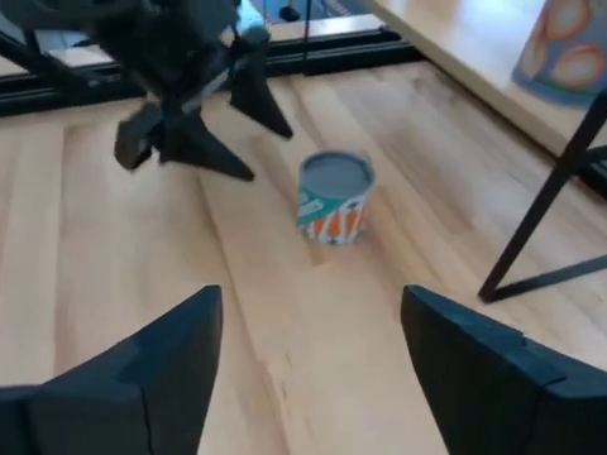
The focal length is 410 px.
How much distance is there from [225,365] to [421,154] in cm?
32.0

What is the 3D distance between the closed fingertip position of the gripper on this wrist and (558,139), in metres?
0.210

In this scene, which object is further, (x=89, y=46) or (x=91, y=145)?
(x=89, y=46)

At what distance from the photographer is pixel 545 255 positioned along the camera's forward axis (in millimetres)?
379

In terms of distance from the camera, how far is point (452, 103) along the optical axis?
559 mm

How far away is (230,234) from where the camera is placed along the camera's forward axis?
0.373 m

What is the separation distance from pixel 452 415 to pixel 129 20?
33.5 cm

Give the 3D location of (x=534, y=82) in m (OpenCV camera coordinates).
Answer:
(0.147, -0.092, 0.270)

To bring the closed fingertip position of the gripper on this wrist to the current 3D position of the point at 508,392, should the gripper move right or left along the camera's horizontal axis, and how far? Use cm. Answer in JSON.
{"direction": "right", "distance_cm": 2.8}

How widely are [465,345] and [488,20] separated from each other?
368 mm

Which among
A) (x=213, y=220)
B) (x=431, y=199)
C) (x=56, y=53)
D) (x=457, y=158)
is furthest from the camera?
(x=56, y=53)

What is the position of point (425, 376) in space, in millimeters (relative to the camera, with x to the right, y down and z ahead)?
(28, 34, 95)

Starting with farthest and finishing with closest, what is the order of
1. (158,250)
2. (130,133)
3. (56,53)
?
(56,53)
(158,250)
(130,133)

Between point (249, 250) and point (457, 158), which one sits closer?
point (249, 250)

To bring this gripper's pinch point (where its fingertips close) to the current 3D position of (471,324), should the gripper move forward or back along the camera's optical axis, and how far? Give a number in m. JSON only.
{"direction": "back", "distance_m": 0.027}

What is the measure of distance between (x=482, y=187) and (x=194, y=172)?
0.993ft

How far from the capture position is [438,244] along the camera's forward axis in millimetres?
380

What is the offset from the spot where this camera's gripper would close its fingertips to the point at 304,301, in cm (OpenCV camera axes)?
(-0.4, 3.9, 21.9)

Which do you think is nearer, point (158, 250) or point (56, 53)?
point (158, 250)

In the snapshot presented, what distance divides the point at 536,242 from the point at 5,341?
17.75 inches

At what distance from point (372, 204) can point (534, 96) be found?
0.567 feet

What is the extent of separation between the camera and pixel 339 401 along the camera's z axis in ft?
0.904

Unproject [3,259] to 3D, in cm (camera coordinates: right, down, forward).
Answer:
(-25.8, 2.8, 33.6)

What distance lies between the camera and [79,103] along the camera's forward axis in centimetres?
50.5

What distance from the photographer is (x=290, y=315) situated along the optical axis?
1.046ft

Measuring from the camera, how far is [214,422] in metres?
0.260

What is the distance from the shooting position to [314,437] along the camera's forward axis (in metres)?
0.258
